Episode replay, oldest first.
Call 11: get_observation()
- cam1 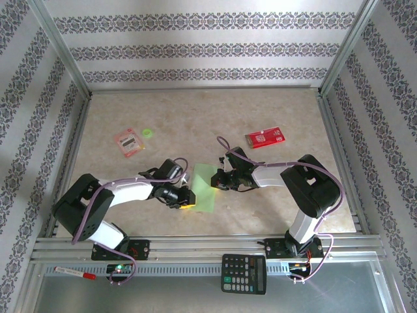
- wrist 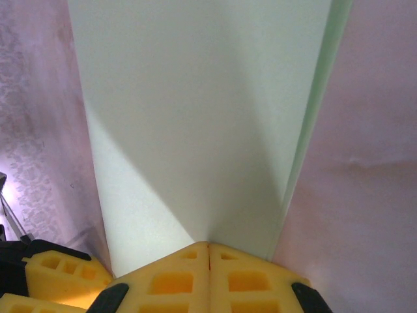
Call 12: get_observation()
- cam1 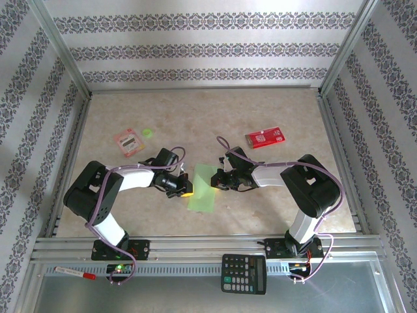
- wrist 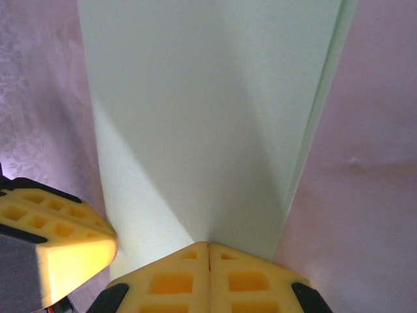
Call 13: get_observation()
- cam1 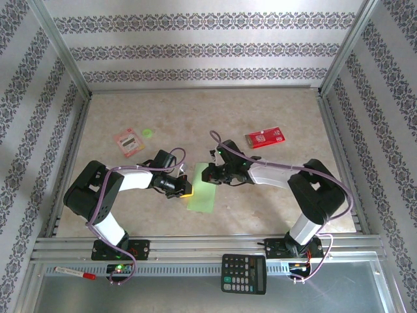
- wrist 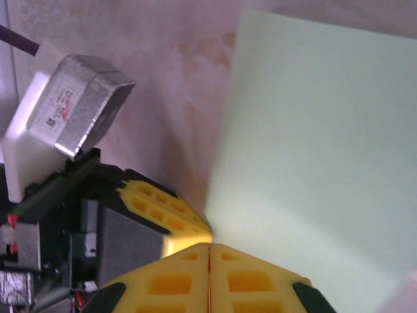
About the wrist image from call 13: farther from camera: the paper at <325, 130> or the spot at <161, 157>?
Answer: spot at <161, 157>
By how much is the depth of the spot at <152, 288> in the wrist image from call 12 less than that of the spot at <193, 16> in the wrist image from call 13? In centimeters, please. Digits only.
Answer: 8.0
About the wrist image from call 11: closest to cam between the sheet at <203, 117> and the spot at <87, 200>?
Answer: sheet at <203, 117>
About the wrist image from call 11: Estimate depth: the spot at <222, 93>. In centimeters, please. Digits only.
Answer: 6.9
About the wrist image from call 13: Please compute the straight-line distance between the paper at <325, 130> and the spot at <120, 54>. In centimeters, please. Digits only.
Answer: 17.1
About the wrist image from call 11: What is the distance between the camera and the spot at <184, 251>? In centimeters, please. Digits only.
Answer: 8.1
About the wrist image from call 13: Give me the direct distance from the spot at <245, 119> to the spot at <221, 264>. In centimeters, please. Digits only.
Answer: 7.9
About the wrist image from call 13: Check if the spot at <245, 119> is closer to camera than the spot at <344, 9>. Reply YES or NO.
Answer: NO
